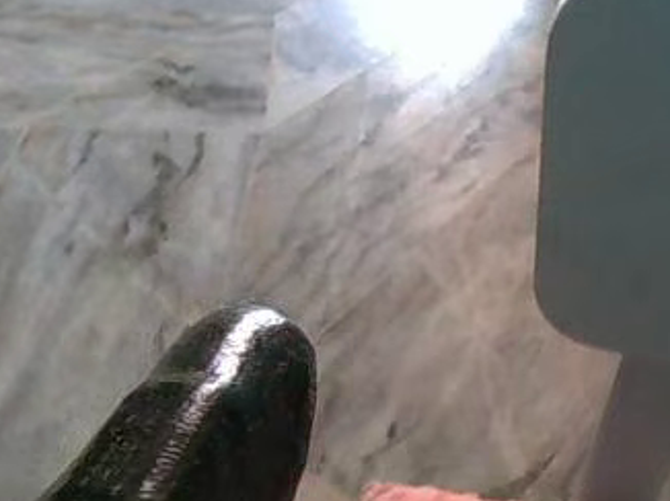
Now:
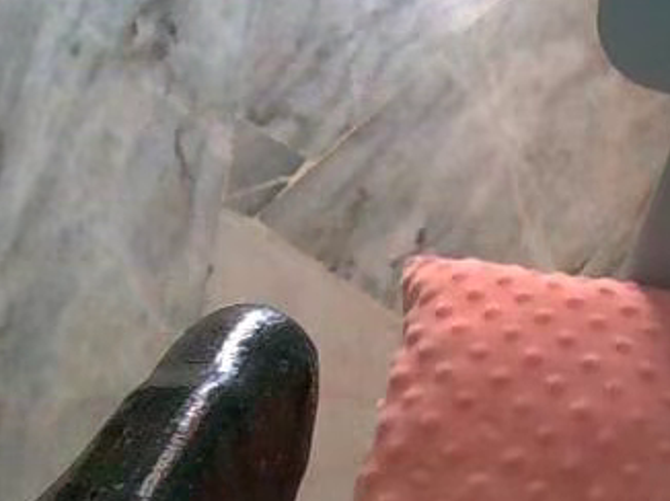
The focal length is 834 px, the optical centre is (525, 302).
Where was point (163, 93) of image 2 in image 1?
[150, 289]
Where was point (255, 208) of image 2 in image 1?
hidden
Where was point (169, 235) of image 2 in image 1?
hidden
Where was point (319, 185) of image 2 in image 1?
hidden
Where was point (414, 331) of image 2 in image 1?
out of view
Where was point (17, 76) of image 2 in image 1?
[10, 275]
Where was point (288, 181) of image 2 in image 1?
hidden
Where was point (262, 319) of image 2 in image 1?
on the gripper
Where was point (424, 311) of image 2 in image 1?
out of view
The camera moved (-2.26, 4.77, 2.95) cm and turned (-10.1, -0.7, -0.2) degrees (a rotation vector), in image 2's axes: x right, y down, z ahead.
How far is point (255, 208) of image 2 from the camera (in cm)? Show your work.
Match in image 1: hidden, so can't triangulate
Depth by eye ≈ 87.3 cm
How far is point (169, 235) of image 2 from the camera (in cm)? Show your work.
Match in image 1: hidden, so can't triangulate
Depth by eye ≈ 84.6 cm
